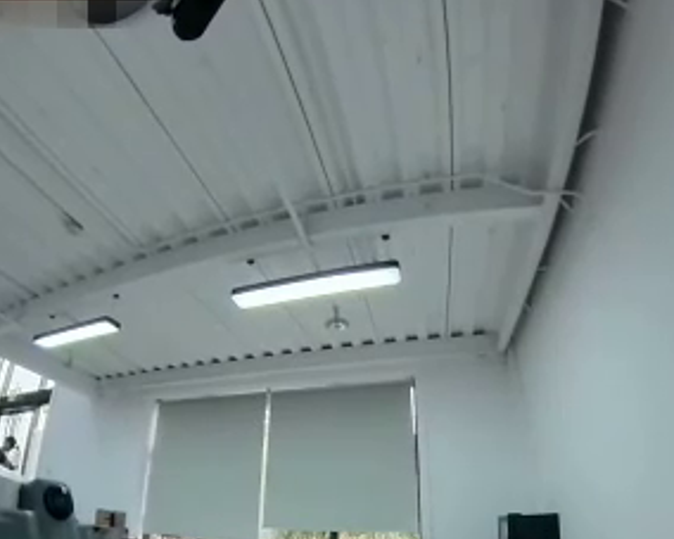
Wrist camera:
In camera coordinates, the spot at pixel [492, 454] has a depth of 306 cm.
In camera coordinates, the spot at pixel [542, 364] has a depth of 277 cm.
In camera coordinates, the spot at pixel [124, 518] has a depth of 323 cm.
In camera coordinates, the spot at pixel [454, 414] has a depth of 345 cm.
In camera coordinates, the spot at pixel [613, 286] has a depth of 164 cm.
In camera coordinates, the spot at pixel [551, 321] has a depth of 257 cm.
